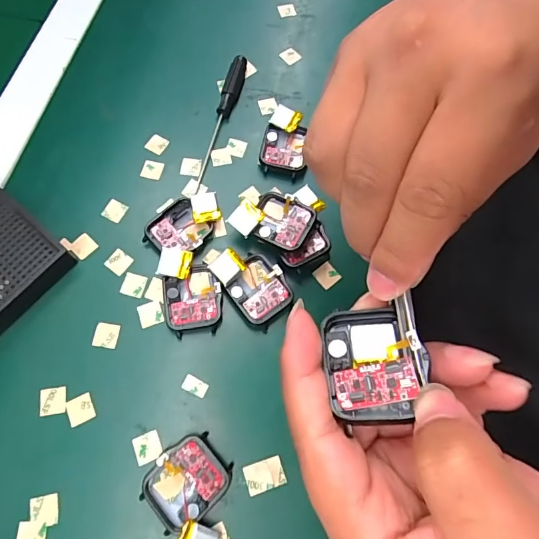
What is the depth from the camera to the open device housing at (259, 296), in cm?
29.4
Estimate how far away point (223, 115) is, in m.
0.343
